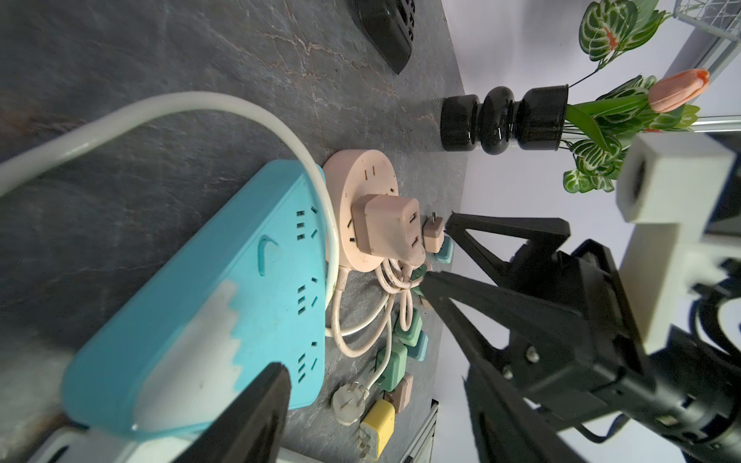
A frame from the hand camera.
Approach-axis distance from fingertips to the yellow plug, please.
0.111 m
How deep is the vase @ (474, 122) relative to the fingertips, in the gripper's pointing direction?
0.403 m
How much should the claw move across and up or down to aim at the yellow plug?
0.004 m right, 0.244 m down
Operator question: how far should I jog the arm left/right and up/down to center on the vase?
0.171 m right, 0.039 m up
